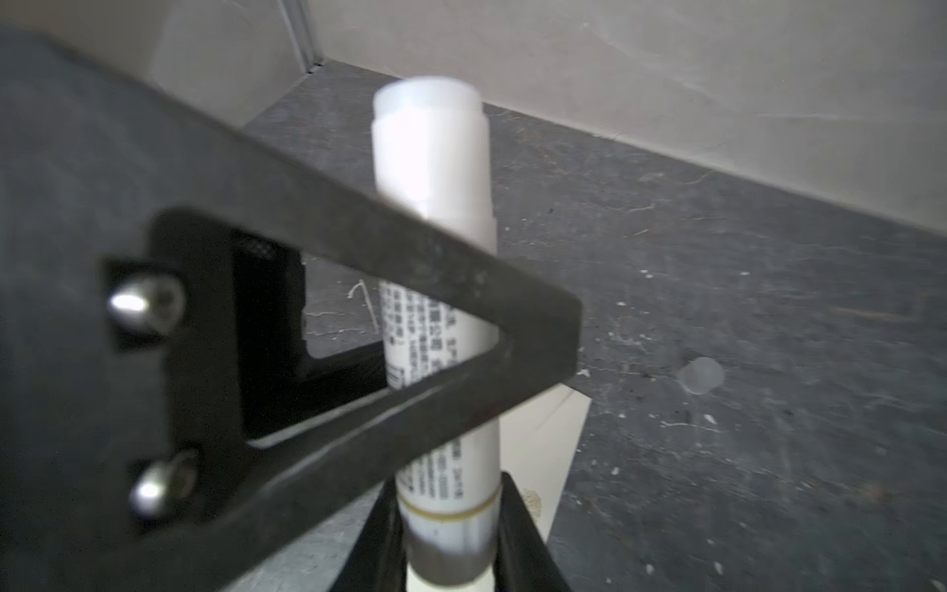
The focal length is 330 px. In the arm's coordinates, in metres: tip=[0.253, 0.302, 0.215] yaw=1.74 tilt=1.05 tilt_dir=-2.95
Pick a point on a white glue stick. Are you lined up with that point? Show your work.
White glue stick: at (429, 128)
Where the gripper would land if it went straight down: (448, 486)
Gap right in the picture: about 0.000 m
Gap up in the picture: about 0.047 m
Picture right, in the arm's axes = (cos(yaw), sin(yaw)) = (cos(1.74), sin(1.74)) = (-0.168, 0.986)
Picture up, in the arm's axes = (-sin(yaw), cos(yaw)) = (-0.986, -0.168)
Move = gap right * picture right + gap up * picture up = 0.000 * (-0.168, 0.986) + 0.047 * (-0.986, -0.168) = (-0.046, -0.008) m
Target = tip + move = (0.253, 0.302) + (-0.046, -0.008) = (0.207, 0.294) m
Length of the move = sqrt((-0.046)^2 + (-0.008)^2) = 0.047 m
Lined up (within 0.02 m)? 0.047 >= 0.02, so no
